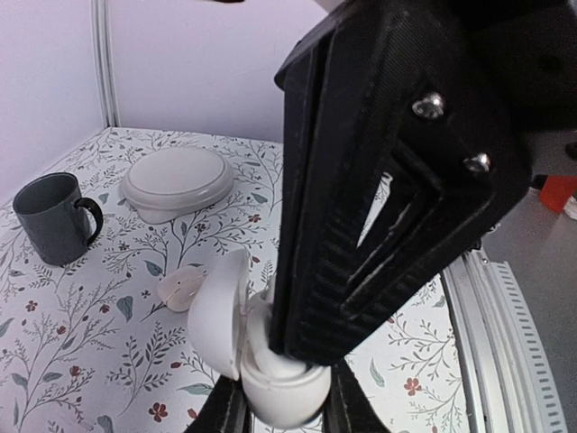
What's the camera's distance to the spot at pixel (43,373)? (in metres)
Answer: 0.20 m.
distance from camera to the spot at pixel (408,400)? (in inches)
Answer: 9 in.
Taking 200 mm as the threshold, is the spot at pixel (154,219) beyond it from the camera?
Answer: Yes.
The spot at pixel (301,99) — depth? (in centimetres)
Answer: 7 cm.
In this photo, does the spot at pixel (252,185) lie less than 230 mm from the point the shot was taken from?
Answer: No.
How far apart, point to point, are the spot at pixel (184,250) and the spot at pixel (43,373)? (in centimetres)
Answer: 22 cm.
